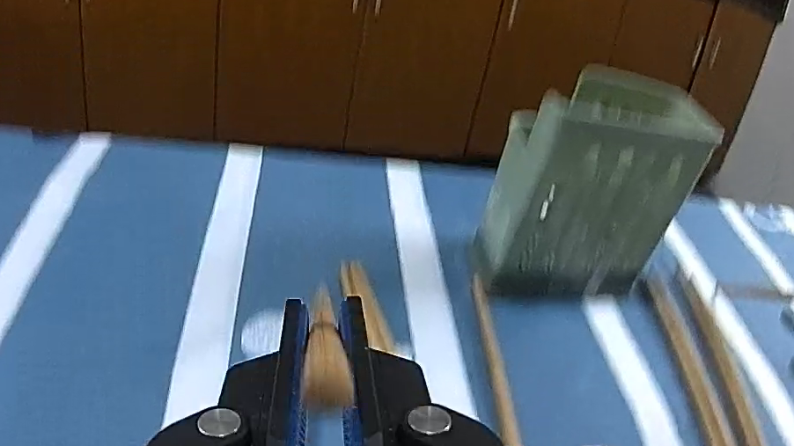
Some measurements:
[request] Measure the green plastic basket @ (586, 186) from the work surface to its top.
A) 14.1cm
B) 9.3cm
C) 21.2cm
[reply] A
